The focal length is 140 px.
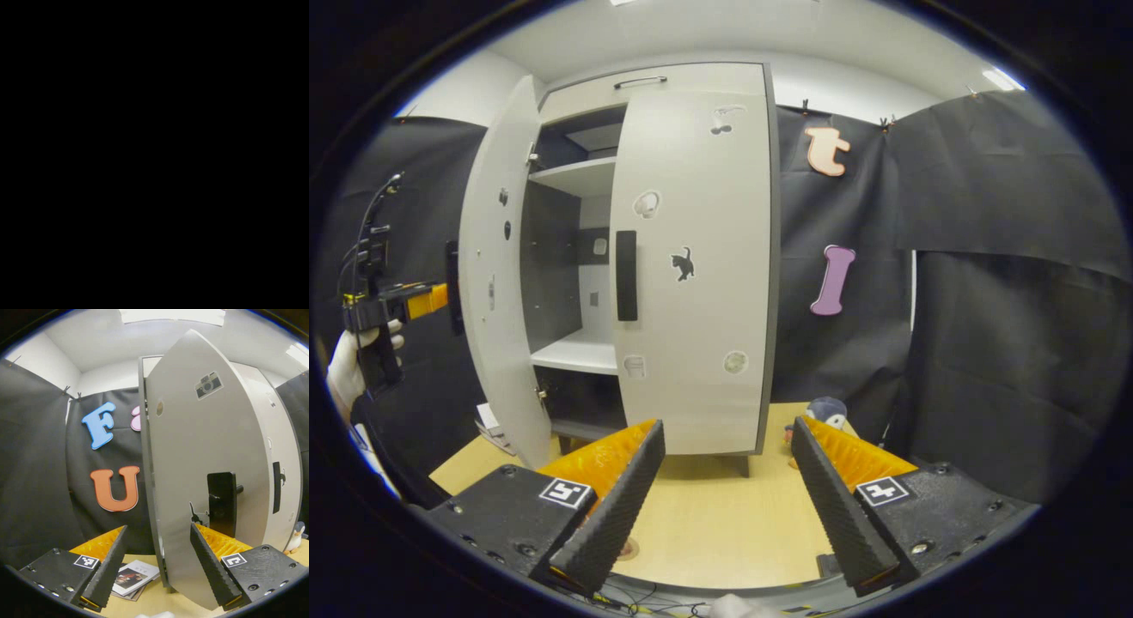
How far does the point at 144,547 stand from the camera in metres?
0.788

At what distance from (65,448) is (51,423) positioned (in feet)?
0.732

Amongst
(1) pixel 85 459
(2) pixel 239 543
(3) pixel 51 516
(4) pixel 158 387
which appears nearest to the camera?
(2) pixel 239 543

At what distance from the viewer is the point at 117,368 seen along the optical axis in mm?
1139

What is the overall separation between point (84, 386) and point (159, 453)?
1476 mm

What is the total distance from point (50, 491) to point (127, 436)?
0.606 meters

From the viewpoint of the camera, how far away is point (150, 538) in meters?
0.793

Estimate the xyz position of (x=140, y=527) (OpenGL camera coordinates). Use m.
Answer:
(-0.095, -0.463, -0.797)

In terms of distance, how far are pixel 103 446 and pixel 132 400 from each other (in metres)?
0.412

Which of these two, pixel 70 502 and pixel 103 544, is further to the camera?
pixel 70 502

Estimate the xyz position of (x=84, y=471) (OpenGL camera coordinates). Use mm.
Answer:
(-456, -57, -808)

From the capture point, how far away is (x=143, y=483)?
826 mm

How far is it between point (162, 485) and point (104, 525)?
28.98 inches

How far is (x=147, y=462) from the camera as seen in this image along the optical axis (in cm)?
31.1

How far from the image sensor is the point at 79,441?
0.819 meters

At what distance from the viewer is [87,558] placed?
0.061 m

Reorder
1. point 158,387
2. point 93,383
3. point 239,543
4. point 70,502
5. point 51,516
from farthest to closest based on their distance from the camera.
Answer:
point 93,383 > point 70,502 > point 51,516 > point 158,387 > point 239,543

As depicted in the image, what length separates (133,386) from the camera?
0.846m

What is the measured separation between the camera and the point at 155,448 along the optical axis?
30.9 cm

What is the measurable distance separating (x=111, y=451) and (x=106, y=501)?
36.6cm

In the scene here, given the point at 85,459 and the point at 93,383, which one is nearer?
the point at 85,459

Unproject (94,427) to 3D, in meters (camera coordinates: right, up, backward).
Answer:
(-0.408, 0.278, -0.839)

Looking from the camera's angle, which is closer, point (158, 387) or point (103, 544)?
point (103, 544)
